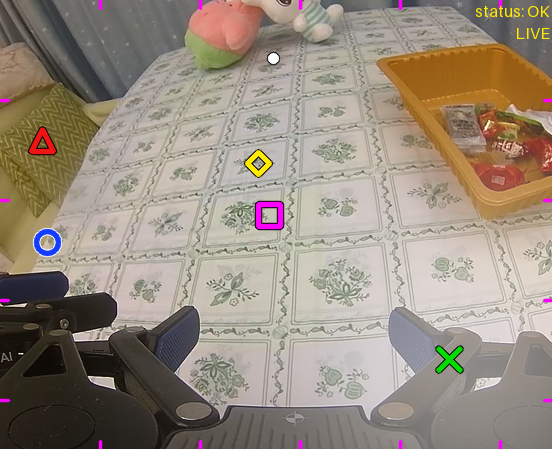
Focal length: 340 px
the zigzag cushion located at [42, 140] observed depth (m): 1.059
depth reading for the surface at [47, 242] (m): 0.448
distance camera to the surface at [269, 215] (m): 0.365
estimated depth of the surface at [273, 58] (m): 0.615
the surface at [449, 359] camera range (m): 0.070
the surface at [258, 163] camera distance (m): 0.426
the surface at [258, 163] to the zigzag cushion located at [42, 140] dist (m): 1.097
